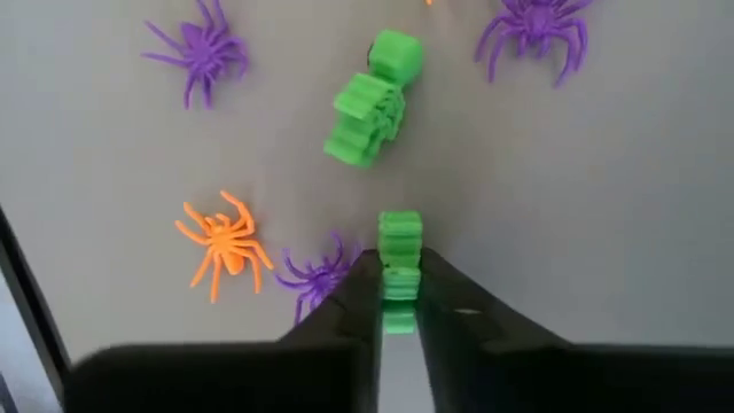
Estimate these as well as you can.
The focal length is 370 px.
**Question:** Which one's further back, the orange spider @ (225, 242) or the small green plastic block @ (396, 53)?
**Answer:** the orange spider

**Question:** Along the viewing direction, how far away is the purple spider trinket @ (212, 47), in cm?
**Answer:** 10.5 centimetres

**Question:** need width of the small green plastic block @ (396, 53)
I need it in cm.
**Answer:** 1.4 centimetres

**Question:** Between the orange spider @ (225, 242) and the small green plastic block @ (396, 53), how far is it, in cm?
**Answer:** 7.5 centimetres

